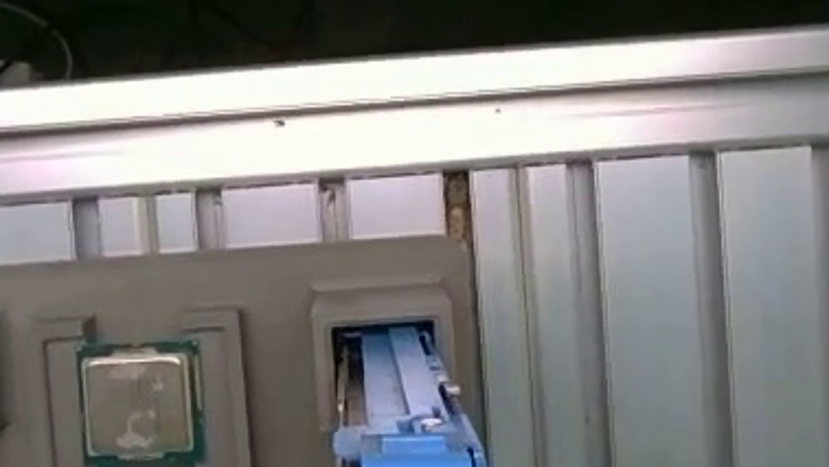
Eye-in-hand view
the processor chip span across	1.4 inches
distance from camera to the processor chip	10.2 inches
